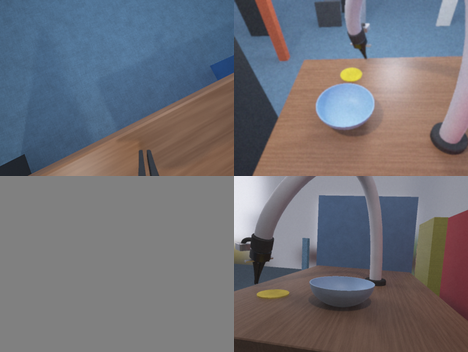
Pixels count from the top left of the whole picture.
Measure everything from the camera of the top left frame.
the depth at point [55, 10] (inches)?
34.0 in
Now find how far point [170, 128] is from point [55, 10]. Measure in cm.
102.7 cm
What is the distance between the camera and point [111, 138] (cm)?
11.9 cm
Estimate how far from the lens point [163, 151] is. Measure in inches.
4.3 in
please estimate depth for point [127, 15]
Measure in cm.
84.9 cm
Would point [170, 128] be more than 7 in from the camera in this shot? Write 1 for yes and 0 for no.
0
